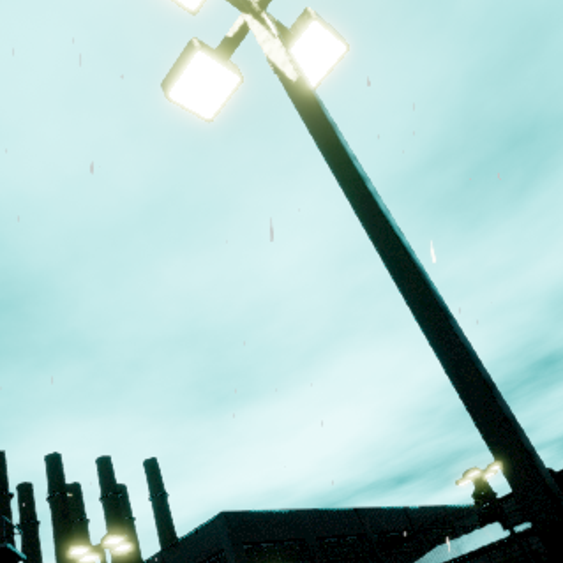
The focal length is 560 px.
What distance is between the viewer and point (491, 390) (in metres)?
3.55

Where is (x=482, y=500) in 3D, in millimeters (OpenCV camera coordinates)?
(21729, 24216, 62107)

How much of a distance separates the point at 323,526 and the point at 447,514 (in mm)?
21239

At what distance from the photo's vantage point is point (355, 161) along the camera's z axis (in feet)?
16.0

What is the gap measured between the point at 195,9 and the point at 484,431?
191 inches

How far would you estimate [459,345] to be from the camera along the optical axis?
3732 mm

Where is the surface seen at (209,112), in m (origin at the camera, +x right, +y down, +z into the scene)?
(-0.89, -1.94, 6.93)

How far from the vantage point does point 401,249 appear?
422 centimetres

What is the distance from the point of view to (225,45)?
6455 mm

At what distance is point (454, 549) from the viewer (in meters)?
40.6

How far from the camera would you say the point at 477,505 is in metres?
61.8

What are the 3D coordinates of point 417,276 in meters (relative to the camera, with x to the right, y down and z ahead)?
(0.91, -0.01, 4.08)

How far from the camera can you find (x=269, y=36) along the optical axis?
5906mm

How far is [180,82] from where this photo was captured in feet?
21.3

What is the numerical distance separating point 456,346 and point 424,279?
1.81ft
